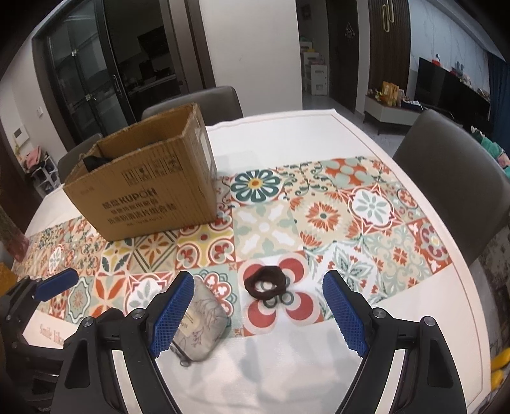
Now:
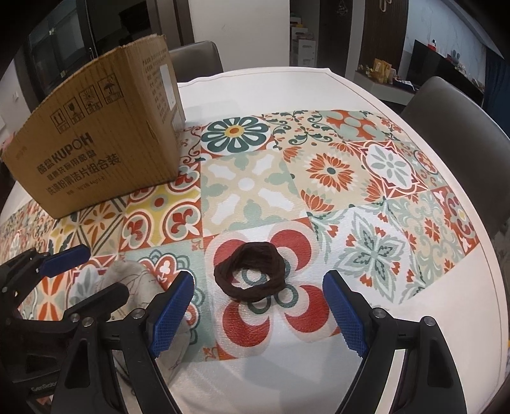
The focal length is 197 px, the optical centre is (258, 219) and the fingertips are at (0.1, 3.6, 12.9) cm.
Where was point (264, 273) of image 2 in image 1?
[274, 284]
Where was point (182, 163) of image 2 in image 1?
[218, 208]
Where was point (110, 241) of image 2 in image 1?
[167, 262]
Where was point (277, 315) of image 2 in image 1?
[280, 309]
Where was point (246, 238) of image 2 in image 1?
[264, 263]
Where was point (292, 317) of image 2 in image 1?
[290, 311]
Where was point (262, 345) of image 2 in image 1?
[271, 326]
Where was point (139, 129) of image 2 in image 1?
[192, 190]
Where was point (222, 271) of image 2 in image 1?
[249, 283]
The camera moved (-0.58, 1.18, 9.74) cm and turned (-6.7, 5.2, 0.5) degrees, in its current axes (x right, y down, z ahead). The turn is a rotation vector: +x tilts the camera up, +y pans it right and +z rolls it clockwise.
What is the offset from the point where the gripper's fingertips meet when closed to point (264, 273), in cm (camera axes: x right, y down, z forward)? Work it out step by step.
Match in image 1: (274, 284)
Lens distortion: too large to triangulate
Depth by eye ≈ 14.1 cm
Right of the camera ≈ 0.5 cm
Down from the camera ≈ 4.0 cm
Offset = (right, down, depth) - fingertips = (0.5, 4.0, 14.1) - (0.1, 3.6, 12.9) = (0.4, 0.4, 1.2) cm
Is that point where the fingertips would close? maybe
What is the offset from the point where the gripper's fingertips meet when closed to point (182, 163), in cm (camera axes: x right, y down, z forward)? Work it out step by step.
Match in image 1: (218, 208)
Lens distortion: too large to triangulate
Depth by eye ≈ 21.4 cm
Right of the camera ≈ -8.9 cm
Down from the camera ≈ -6.7 cm
Offset = (right, down, depth) - fingertips = (-8.9, -6.7, 21.4) - (0.1, 3.6, 12.9) = (-9.0, -10.3, 8.5) cm
Is that point where the fingertips would close? no
